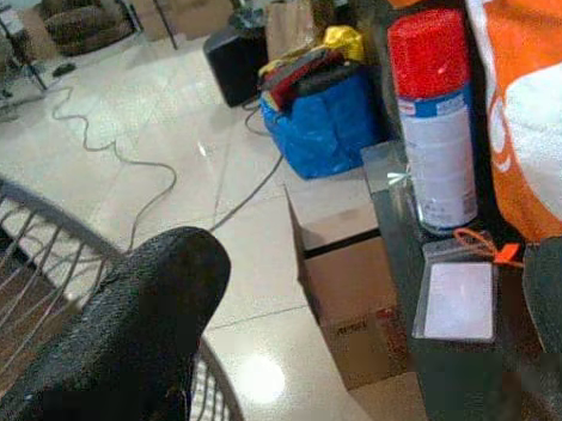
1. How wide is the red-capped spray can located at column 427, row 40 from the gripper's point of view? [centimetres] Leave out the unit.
5.8
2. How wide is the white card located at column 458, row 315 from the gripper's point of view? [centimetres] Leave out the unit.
5.2
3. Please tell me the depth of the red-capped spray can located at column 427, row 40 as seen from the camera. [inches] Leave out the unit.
14.3
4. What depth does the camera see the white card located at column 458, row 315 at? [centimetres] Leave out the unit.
39.6
